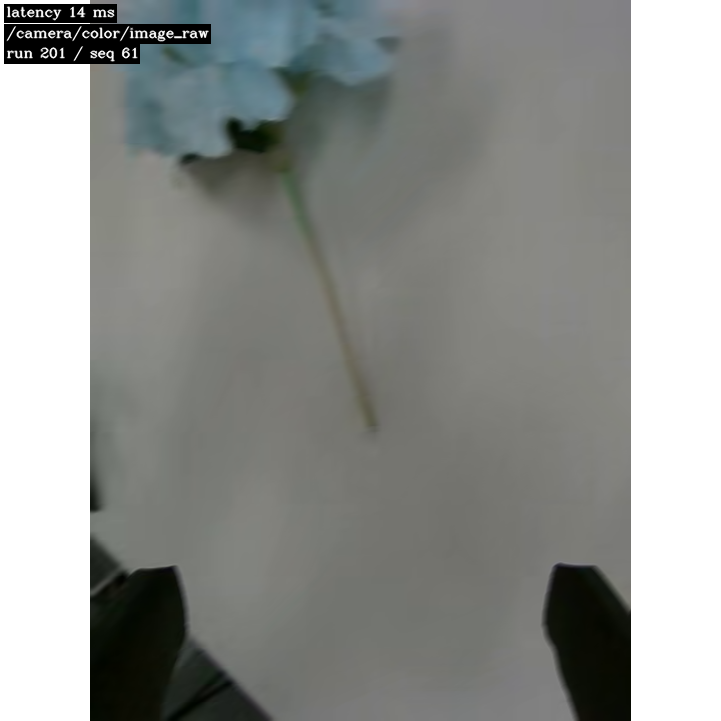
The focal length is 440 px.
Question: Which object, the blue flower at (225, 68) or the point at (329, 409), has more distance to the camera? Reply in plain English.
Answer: Of the blue flower at (225, 68) and the point at (329, 409), the one sitting further away is the point at (329, 409).

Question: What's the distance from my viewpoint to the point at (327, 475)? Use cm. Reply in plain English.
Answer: The distance between the camera and the point at (327, 475) comes out to 31.2 cm.

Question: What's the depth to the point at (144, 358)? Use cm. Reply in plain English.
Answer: Looking through the camera, the point at (144, 358) is about 39.8 cm away.

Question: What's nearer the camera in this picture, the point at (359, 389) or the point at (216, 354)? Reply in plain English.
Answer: Of the point at (359, 389) and the point at (216, 354), the lower depth value goes to the point at (359, 389).

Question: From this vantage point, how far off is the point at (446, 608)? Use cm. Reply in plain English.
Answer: Looking through the camera, the point at (446, 608) is about 27.9 cm away.

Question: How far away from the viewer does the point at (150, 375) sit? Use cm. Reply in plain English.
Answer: Measured from the camera, the point at (150, 375) is 39.6 cm away.

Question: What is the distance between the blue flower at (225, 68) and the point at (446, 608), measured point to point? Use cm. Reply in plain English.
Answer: Measured in 3D, the distance from the blue flower at (225, 68) to the point at (446, 608) is 32.5 cm.

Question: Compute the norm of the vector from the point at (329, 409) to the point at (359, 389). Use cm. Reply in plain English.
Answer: The 3D distance between the point at (329, 409) and the point at (359, 389) comes to 3.0 cm.

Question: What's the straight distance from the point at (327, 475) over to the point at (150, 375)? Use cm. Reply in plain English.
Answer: Measured point to point, the point at (327, 475) and the point at (150, 375) are 19.7 cm apart.

